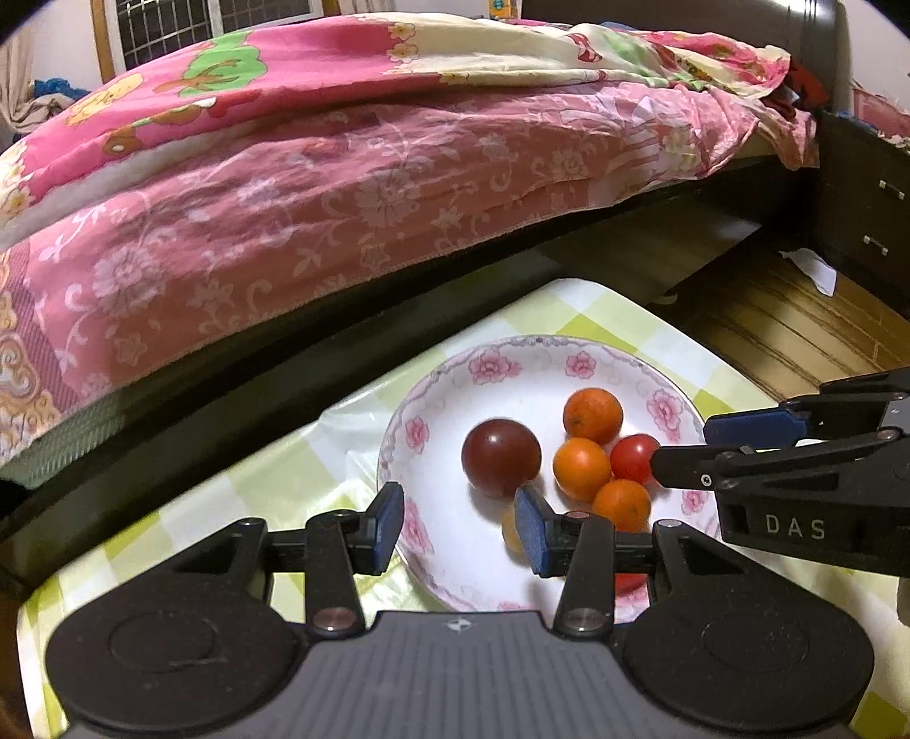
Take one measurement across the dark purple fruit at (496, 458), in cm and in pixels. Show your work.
Physical size ≈ 3.9 cm
Edges: (470, 482), (530, 430)
Size in the image = √((530 − 470)² + (482 − 430)²) = 79 px
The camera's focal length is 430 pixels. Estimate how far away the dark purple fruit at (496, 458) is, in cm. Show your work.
Depth = focal length × physical size ÷ size in the image = 430 × 3.9 ÷ 79 = 21.2 cm
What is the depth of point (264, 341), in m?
0.239
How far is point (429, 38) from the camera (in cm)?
26.0
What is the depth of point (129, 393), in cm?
20.1
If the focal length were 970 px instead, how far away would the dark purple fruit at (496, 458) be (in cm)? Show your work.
Depth = focal length × physical size ÷ size in the image = 970 × 3.9 ÷ 79 = 47.9 cm
